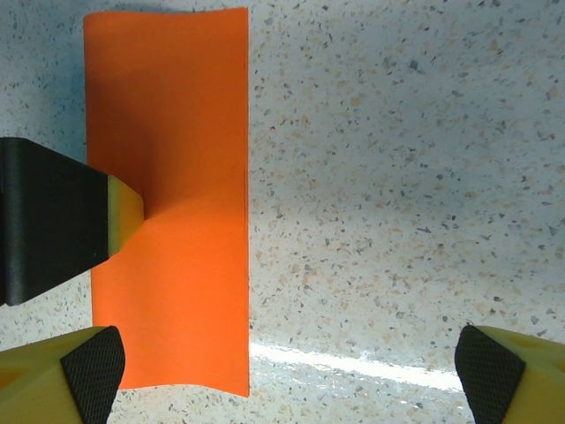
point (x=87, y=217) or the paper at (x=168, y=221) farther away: The paper at (x=168, y=221)
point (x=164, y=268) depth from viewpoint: 195 mm
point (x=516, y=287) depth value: 133 mm
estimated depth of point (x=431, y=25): 139 mm
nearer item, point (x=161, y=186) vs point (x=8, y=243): Point (x=8, y=243)
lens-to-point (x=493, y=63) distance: 132 mm
